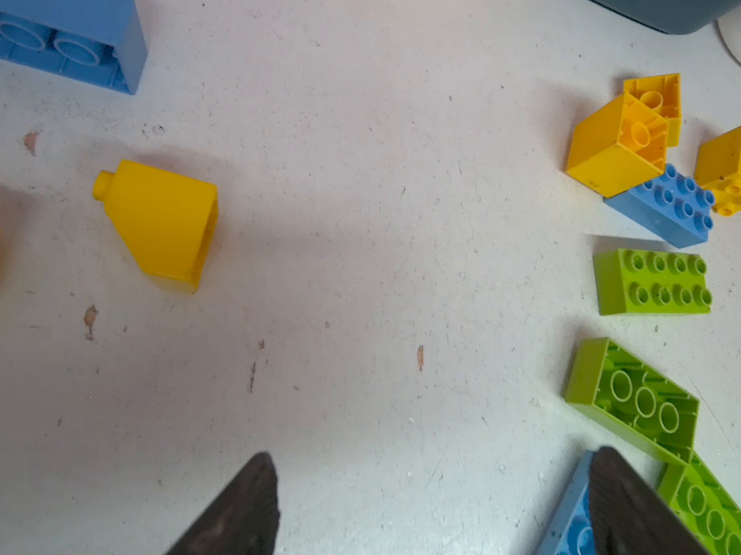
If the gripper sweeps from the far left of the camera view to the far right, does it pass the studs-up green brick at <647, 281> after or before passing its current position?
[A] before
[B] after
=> B
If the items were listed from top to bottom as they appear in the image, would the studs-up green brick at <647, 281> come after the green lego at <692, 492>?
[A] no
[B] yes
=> A
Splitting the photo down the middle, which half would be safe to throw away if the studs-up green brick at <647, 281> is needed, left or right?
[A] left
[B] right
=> A
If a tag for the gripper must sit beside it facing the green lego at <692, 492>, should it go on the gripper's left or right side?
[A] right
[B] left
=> A
